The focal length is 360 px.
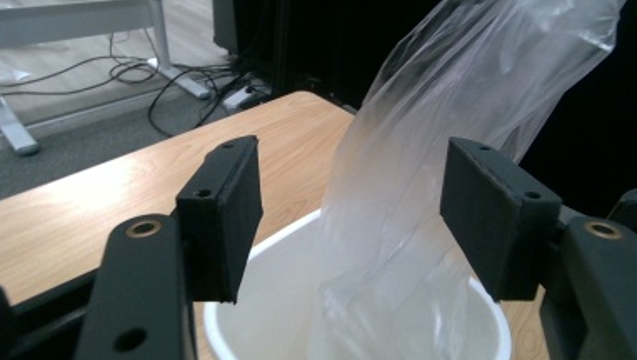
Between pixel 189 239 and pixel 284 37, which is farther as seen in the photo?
pixel 284 37

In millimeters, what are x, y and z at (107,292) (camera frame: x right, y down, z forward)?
(-33, 18, 59)

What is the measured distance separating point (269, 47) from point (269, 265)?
5.539 ft

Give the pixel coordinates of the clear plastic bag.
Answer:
(444, 167)

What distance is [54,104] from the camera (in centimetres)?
163.0

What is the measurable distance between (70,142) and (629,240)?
1.743m

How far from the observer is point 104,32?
1.667 m

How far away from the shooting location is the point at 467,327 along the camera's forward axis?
0.194 meters

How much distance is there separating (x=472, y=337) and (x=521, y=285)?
0.133 metres

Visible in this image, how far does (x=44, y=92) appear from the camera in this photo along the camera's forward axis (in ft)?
5.529

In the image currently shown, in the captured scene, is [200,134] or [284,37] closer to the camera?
[200,134]

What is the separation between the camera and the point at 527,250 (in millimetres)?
76

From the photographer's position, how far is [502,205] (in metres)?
0.078

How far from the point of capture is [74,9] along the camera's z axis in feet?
5.043

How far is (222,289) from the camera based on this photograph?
0.277ft

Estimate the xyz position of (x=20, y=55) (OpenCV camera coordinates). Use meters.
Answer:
(-1.539, -0.644, 1.910)

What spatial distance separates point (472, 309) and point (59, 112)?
1874mm

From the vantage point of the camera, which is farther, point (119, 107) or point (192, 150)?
point (119, 107)
